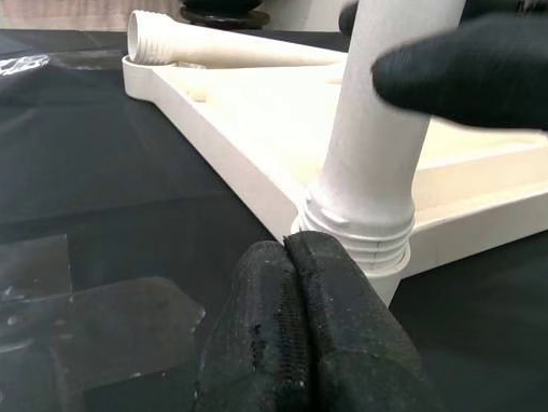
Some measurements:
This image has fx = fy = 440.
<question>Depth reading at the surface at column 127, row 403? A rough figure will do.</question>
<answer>I'd estimate 155 mm.</answer>
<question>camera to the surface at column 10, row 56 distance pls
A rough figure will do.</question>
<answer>About 476 mm.</answer>
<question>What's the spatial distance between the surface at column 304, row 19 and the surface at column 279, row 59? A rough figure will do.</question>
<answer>Roughly 722 mm.</answer>
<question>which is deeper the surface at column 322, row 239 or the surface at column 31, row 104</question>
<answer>The farther one is the surface at column 31, row 104.</answer>
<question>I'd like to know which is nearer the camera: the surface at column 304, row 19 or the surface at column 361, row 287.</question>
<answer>Looks like the surface at column 361, row 287.</answer>
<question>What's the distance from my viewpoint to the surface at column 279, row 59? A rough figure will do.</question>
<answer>It's 456 mm away.</answer>
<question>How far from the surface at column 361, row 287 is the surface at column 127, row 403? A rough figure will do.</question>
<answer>Close to 120 mm.</answer>
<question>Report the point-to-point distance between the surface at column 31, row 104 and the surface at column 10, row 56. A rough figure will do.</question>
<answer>About 158 mm.</answer>
